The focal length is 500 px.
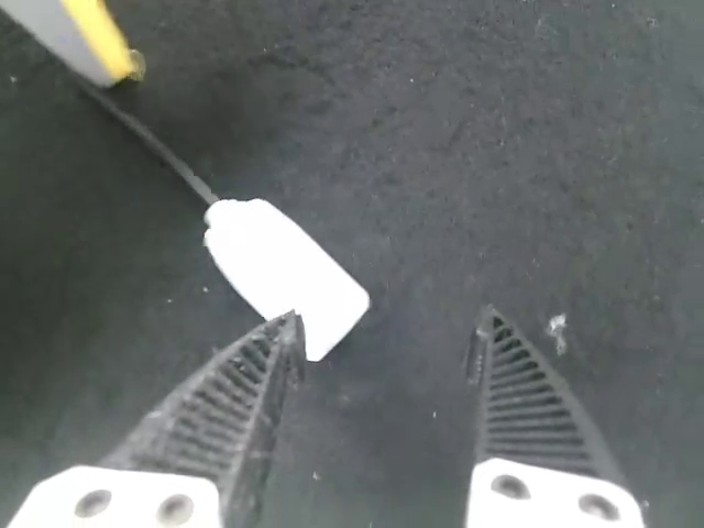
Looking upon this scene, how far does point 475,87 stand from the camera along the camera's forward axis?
0.675ft

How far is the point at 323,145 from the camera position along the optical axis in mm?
187

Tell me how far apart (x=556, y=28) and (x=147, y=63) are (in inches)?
6.74

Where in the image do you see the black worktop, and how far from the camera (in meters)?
[528,132], 0.206 meters

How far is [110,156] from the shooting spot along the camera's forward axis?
6.72 inches

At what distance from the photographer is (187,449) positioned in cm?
8.5

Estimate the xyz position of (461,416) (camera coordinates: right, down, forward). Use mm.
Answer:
(41, 56, 176)

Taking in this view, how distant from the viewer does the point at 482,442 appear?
8.7cm

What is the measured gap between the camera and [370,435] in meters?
0.168

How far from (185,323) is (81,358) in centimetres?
3.2

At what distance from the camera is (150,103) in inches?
6.96

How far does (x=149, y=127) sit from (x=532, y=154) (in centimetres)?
14.8

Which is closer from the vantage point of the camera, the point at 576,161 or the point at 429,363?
the point at 429,363

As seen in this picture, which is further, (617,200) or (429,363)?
(617,200)

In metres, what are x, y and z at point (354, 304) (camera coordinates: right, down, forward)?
(0.003, 0.016, 0.167)

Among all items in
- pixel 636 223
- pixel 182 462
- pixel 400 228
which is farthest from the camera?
pixel 636 223

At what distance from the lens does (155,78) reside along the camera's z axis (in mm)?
179

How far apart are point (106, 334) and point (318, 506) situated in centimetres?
8.7
